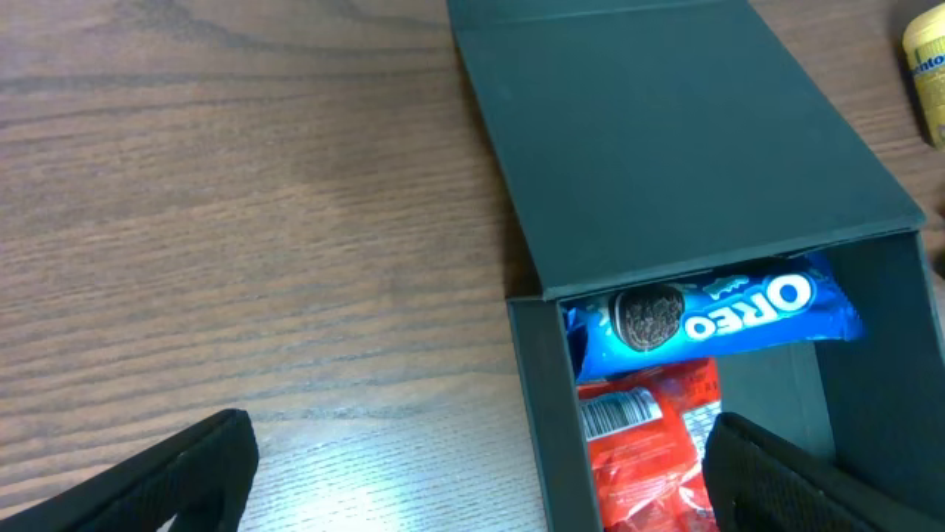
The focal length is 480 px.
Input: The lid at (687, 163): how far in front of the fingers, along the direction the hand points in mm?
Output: 170 mm
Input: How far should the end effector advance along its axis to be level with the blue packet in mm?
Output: 149 mm
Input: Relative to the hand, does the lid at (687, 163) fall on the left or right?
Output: Right
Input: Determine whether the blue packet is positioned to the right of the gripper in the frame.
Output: Yes
